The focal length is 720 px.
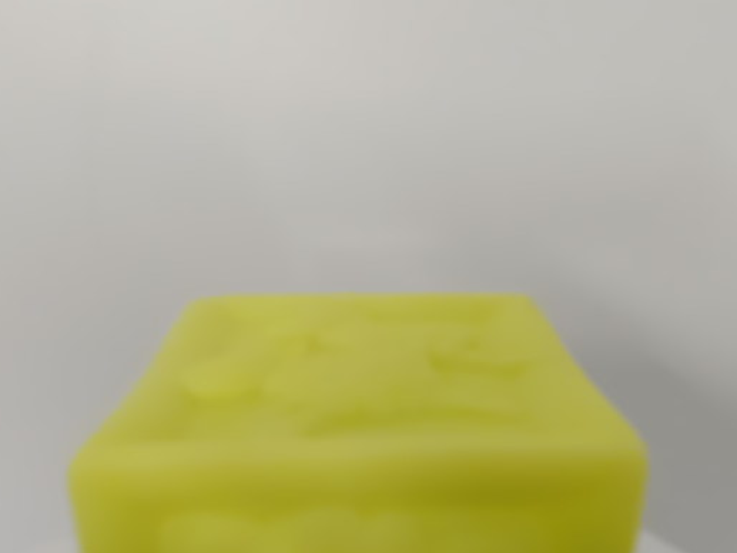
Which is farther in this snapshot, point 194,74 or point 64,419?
point 64,419

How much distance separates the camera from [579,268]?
0.206m

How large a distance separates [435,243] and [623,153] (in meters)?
0.056

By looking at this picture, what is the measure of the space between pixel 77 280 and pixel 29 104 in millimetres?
49

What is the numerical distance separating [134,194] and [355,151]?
0.204 ft

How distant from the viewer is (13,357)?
212 mm

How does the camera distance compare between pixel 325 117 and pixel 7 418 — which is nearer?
pixel 325 117

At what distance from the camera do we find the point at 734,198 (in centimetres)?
20.1

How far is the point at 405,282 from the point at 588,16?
8.5cm

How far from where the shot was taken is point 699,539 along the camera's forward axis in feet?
0.749

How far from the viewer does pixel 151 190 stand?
0.657 feet

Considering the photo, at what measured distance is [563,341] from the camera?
0.212m

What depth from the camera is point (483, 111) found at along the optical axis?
7.68 inches

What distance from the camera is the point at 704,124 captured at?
196 millimetres

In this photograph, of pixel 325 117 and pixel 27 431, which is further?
pixel 27 431

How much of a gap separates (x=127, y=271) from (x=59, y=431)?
5.6 centimetres

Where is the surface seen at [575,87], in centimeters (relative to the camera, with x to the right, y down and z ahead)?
(5.5, -5.0, 19.4)

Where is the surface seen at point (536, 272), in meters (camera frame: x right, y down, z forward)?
(0.048, -0.001, 0.207)

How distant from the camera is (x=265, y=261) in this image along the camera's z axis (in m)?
0.205

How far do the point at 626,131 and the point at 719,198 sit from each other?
0.033m

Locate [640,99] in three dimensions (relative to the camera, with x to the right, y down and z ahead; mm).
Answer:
(72, -47, 195)
